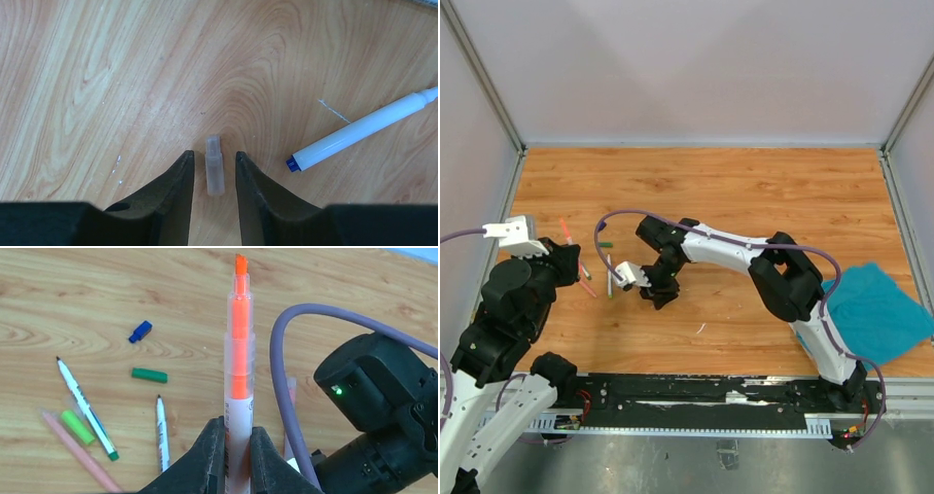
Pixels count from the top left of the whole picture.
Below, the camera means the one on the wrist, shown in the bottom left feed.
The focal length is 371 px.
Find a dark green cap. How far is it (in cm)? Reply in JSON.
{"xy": [149, 375], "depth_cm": 43.7}
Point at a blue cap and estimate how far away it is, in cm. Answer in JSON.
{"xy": [140, 332], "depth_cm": 45.4}
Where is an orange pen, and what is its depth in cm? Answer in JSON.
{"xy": [239, 343], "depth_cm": 11.4}
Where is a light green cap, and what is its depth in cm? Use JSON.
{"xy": [77, 427], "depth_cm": 38.1}
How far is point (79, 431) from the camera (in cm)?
38.1
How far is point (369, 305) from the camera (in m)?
0.646
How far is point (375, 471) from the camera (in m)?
0.300
